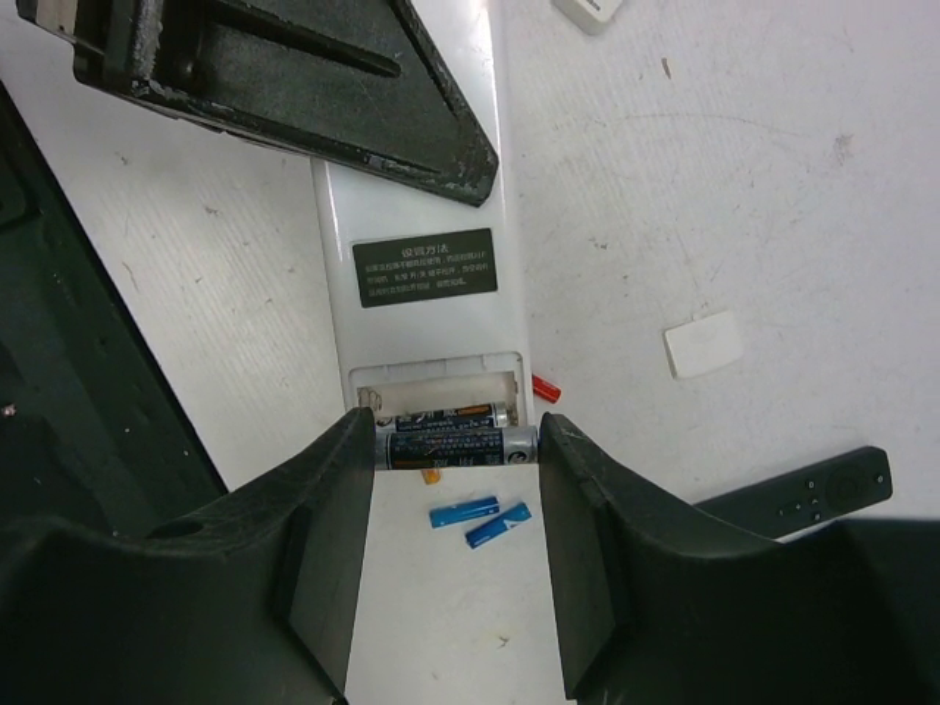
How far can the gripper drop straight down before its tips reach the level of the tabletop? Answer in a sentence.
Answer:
To bring its tips level with the tabletop, the hand must descend 20.0 cm.
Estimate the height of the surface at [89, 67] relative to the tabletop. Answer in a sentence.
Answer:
Relative to the tabletop, the height of the surface at [89, 67] is 20.6 cm.
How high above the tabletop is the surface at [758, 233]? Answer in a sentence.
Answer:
The surface at [758, 233] is 0.0 cm above the tabletop.
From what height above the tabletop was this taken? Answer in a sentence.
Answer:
The lens's height over the tabletop is 34.5 cm.
